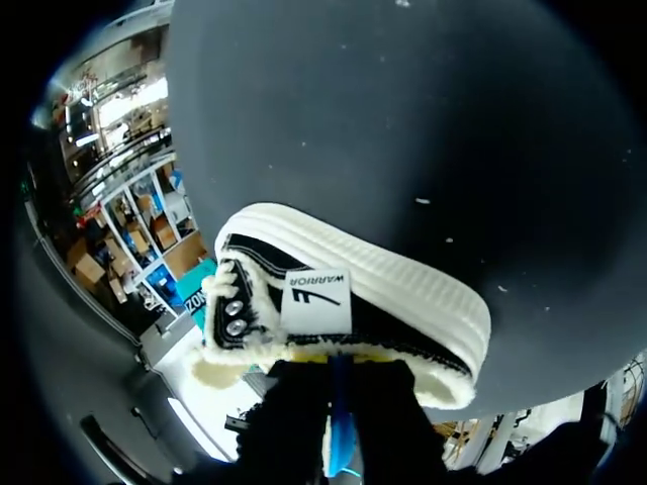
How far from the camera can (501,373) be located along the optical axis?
110mm

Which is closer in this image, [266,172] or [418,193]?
[418,193]

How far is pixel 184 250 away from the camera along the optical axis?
2.29m

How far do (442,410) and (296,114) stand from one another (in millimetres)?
355

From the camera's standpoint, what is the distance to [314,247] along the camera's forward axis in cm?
12.8

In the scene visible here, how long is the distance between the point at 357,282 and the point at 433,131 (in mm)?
81

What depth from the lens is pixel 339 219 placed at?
13.3 cm

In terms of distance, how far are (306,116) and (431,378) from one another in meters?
0.15

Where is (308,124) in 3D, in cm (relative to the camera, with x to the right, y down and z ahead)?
(-1.6, -7.6, 10.2)

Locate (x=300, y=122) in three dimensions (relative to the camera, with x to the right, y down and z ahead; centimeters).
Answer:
(-2.1, -7.9, 10.4)

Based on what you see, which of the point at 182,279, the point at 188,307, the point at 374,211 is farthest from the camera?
the point at 182,279

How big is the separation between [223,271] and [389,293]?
4.59 inches

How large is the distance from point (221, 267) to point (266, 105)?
0.12 metres

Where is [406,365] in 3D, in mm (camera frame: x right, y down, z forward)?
(29, 44, 77)

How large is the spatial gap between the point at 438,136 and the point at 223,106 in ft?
0.59

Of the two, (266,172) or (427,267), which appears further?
(266,172)

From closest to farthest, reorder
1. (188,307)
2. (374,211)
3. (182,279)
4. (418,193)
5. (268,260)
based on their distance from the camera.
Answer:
(418,193) → (374,211) → (268,260) → (188,307) → (182,279)

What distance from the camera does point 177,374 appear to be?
266.2 centimetres

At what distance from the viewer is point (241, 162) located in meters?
0.17

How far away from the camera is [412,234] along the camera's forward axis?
10.5 cm

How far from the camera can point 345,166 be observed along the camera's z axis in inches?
4.17

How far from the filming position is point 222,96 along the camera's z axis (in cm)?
12.7

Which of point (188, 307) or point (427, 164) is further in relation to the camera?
point (188, 307)
